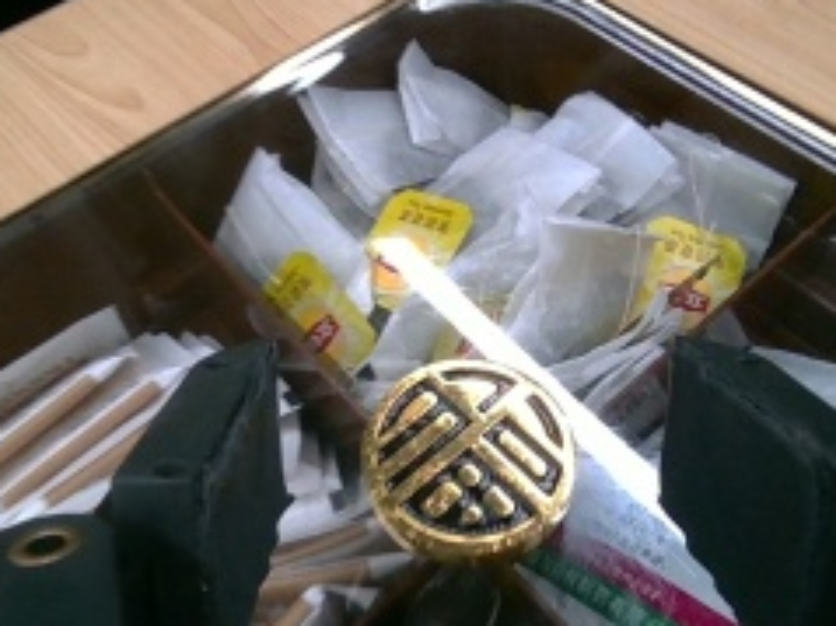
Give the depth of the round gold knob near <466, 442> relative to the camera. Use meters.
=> about 0.118 m
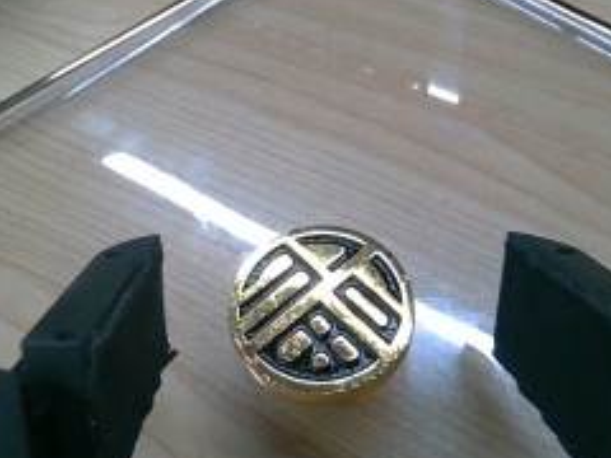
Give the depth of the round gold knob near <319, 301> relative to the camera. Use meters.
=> about 0.101 m
